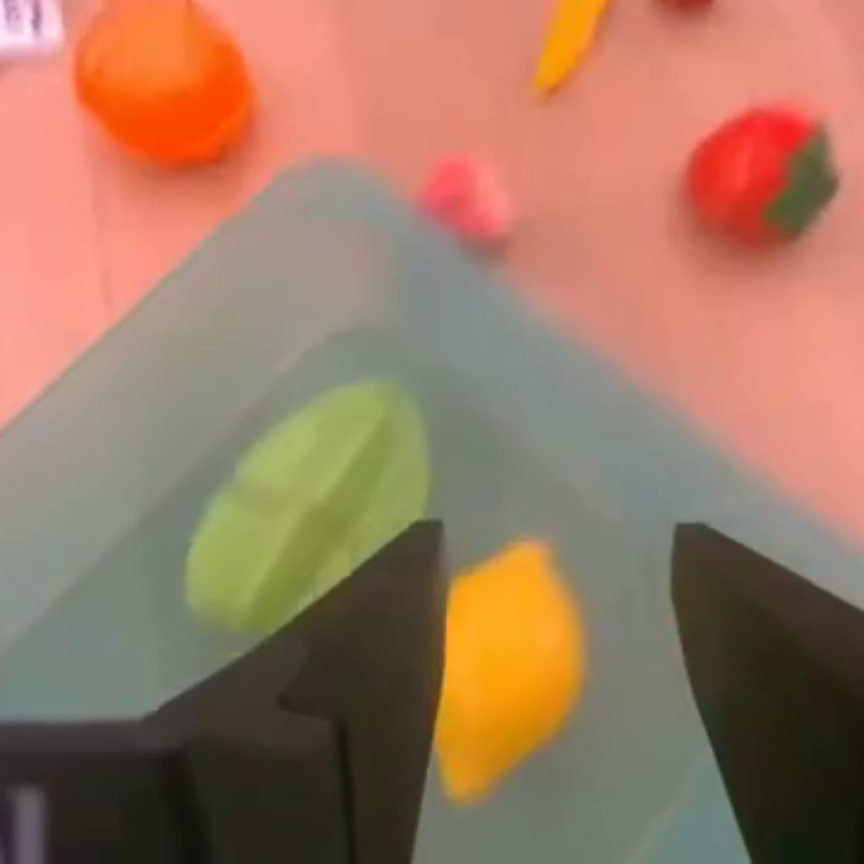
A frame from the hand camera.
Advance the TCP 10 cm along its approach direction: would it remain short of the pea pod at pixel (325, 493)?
no

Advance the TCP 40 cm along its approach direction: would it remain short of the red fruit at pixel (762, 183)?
no

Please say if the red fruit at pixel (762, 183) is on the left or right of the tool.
right

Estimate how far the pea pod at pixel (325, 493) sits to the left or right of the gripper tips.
left by 52 mm

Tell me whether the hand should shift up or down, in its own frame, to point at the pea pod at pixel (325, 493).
down

